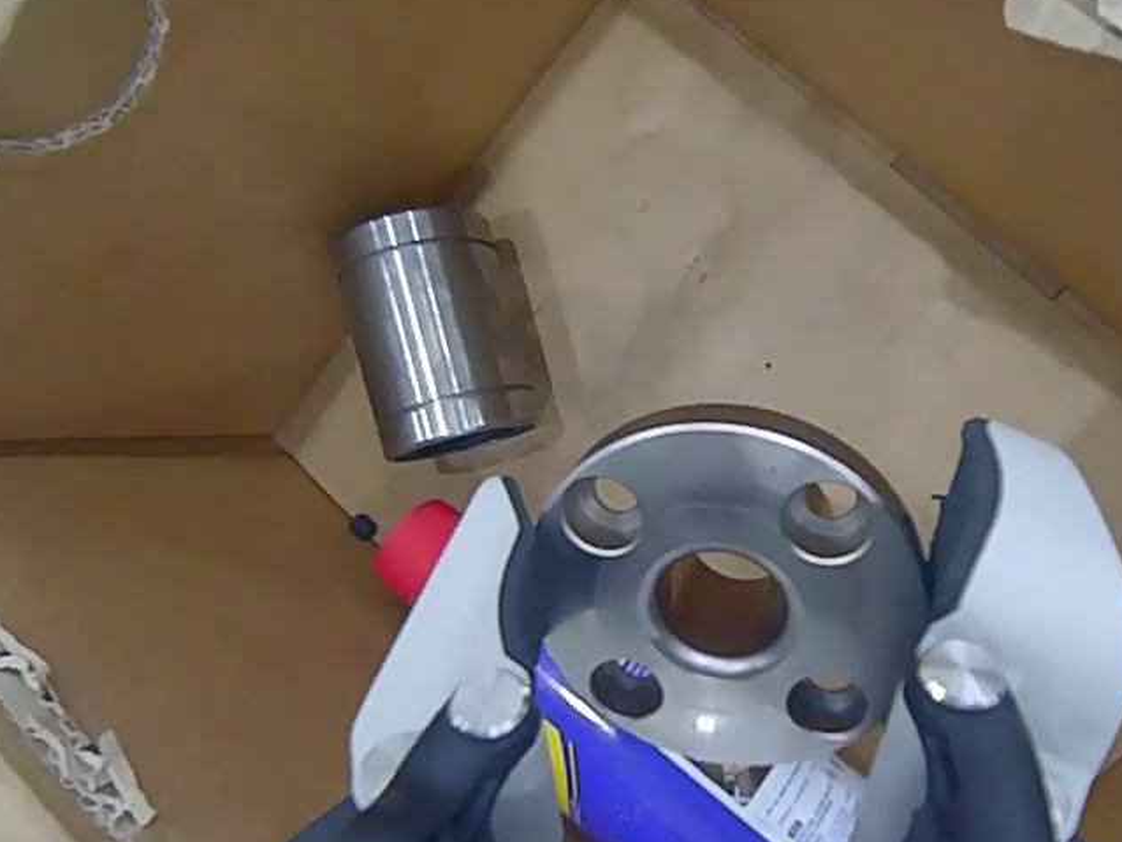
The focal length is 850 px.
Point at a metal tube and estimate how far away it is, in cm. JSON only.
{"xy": [444, 364], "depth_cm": 25.1}
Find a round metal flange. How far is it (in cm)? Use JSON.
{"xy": [748, 531], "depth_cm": 11.4}
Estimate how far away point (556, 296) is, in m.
0.286
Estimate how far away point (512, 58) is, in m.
0.265
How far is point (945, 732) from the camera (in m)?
0.080
